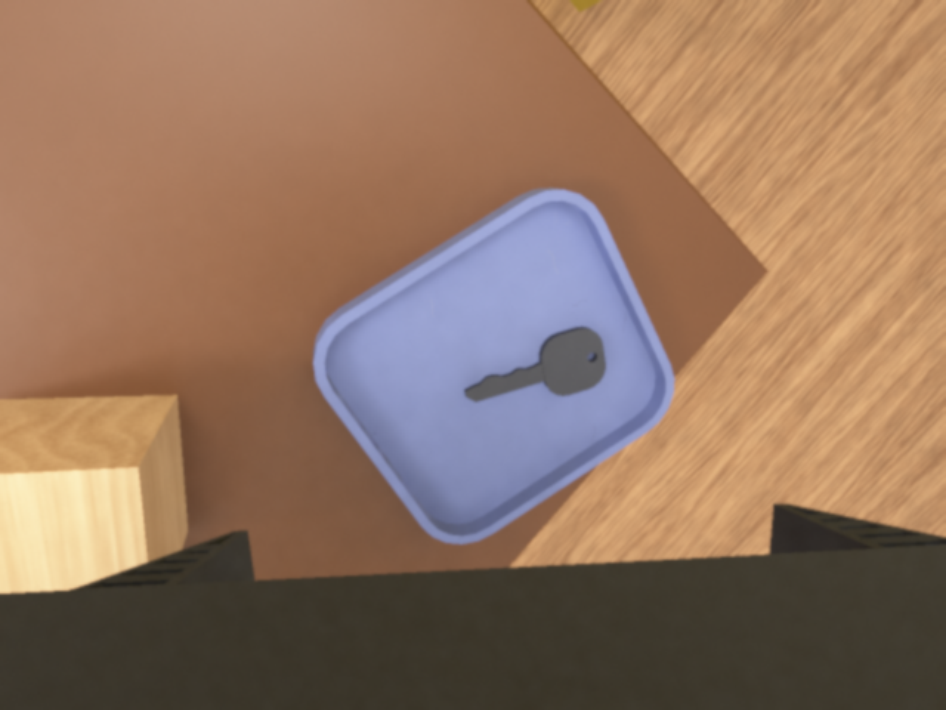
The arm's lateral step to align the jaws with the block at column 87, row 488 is 4.2 inches left.
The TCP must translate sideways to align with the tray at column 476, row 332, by 0.1 inches left.
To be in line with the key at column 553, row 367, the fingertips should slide 1.1 inches right.
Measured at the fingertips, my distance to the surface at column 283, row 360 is 5.2 inches.
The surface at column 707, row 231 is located 6.9 inches from the end effector's fingertips.
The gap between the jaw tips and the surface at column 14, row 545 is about 5.4 inches.
